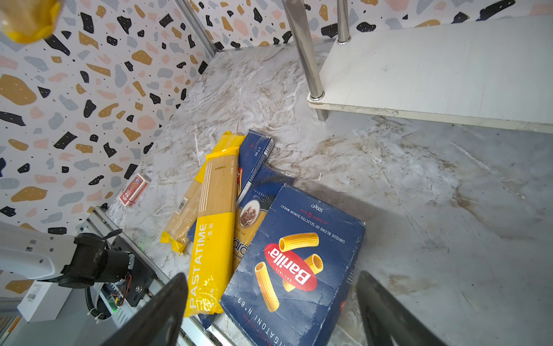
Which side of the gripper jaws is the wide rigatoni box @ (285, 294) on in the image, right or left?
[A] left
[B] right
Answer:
[B] right
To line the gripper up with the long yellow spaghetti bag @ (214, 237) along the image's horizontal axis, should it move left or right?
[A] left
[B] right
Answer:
[A] left
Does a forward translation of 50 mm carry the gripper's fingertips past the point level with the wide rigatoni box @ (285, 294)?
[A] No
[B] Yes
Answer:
[A] No
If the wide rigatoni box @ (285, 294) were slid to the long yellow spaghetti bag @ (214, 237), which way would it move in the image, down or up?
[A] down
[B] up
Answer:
[B] up
